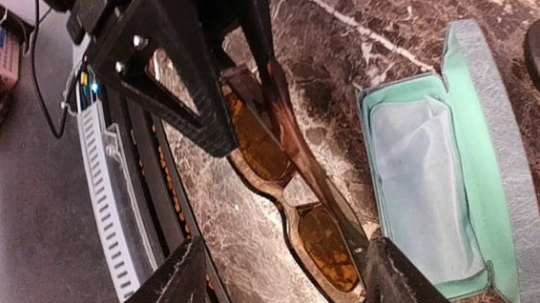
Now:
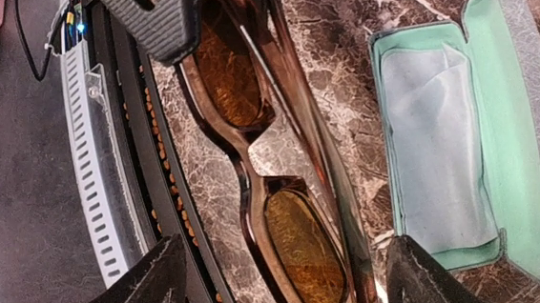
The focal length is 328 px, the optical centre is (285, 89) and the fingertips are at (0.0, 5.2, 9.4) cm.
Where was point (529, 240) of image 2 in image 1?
[510, 271]
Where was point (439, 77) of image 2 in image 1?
[423, 127]
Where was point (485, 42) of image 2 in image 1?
[461, 93]
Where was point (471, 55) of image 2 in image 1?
[452, 104]
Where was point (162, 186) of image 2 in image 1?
[179, 236]
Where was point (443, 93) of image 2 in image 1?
[427, 141]
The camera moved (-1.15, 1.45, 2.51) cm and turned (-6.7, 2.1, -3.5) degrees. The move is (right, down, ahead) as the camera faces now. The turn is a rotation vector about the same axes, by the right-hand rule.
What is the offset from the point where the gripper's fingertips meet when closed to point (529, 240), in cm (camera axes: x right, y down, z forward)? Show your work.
Same point in image 1: (510, 271)
Lens distortion: too large to triangulate
Depth: about 11.8 cm
Right of the camera: about 12.0 cm
Down from the camera: about 7.4 cm
From the fingertips = (right, down, depth) - fingertips = (12.0, 7.4, 11.8) - (0.0, 5.2, 9.4) = (12.0, 2.2, 2.4) cm
Would the fingertips close on that exact spot? no
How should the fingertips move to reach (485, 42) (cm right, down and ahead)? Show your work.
Same point in image 1: (461, 93)
Lens distortion: too large to triangulate
Depth: about 17.4 cm
Right of the camera: about 12.3 cm
Down from the camera: about -2.9 cm
From the fingertips = (right, down, depth) - fingertips = (12.3, -2.9, 17.4) - (0.0, 5.2, 9.4) = (12.3, -8.1, 8.0) cm
Would the fingertips close on that exact spot? no
